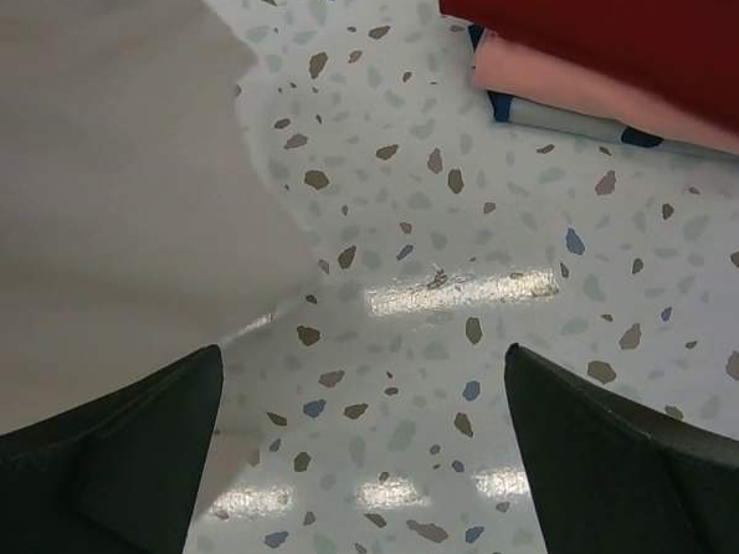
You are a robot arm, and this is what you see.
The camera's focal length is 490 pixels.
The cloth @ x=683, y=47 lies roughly 0.303 m from the fingertips.
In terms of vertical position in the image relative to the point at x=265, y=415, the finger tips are further up.
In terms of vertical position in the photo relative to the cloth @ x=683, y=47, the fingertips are further down.
